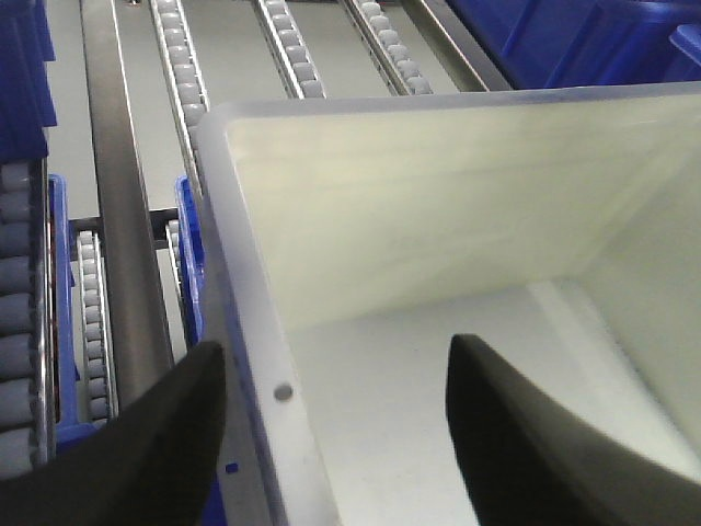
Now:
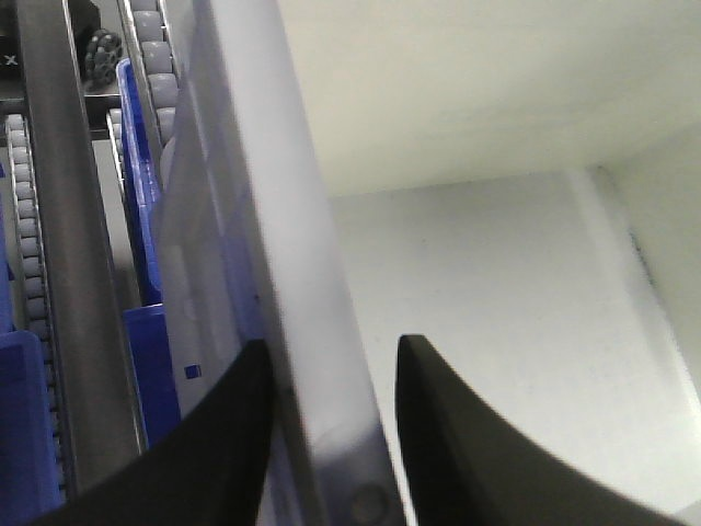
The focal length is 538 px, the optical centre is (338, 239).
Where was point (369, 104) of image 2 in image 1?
[383, 174]
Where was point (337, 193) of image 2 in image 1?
[367, 261]
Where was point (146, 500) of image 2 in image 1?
on the gripper
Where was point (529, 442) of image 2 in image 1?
on the gripper
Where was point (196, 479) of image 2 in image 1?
on the gripper
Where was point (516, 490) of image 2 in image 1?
on the gripper
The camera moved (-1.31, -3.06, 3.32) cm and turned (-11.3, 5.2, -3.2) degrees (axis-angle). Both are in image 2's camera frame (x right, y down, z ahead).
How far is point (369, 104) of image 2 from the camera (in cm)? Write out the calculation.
In image 1: (383, 174)
Lens distortion: small
With the camera's turn undone = (383, 174) rotated by (11.3, -5.2, 3.2) degrees = (342, 64)
Disparity in y = 64 - 104 = -40 px
Pixels from centre = 64 - 239 = -175 px
Depth = (focal length * move down - pixels from centre * move ahead) / disparity = (538 * (-3.06) - (-175) * 3.32) / (-40) = (-1646.28 - (-581)) / (-40) = -1065.28 / (-40) = 26.6 cm
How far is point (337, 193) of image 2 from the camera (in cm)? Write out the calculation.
In image 1: (367, 261)
Lens distortion: small
With the camera's turn undone = (367, 261) rotated by (11.3, -5.2, 3.2) degrees = (320, 154)
Disparity in y = 154 - 193 = -39 px
Pixels from centre = 154 - 239 = -85 px
Depth = (focal length * move down - pixels from centre * move ahead) / disparity = (538 * (-3.06) - (-85) * 3.32) / (-39) = (-1646.28 - (-282.2)) / (-39) = -1364.08 / (-39) = 35.0 cm
